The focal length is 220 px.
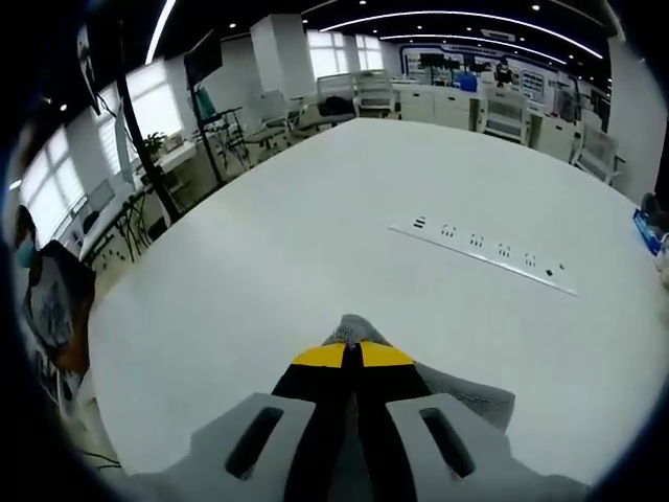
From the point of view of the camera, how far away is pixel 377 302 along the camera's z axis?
0.741 feet

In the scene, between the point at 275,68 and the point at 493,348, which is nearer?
the point at 493,348

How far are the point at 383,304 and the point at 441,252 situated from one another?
10.5cm

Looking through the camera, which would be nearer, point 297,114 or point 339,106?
point 339,106

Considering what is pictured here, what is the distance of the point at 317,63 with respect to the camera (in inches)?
148.80

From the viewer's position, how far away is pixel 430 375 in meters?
0.161

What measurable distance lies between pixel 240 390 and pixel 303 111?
357.3cm

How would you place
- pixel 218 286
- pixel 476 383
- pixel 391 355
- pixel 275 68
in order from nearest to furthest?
pixel 391 355
pixel 476 383
pixel 218 286
pixel 275 68

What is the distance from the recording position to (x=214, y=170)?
154.9cm

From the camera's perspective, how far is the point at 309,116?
106.86 inches

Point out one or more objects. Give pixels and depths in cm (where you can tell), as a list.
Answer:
- table (314, 229): 32.7 cm
- white power strip (486, 256): 24.3 cm
- person (47, 303)

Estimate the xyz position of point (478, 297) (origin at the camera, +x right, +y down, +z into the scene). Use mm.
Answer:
(145, 55, 207)

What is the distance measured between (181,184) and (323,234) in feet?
10.740

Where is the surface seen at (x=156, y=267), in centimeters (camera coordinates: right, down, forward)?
(-37.5, 4.0, 31.8)

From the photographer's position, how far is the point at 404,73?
5.036m

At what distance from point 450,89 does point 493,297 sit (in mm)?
3158

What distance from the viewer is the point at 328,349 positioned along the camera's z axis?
0.103 m

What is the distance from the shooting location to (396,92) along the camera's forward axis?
6.944 ft
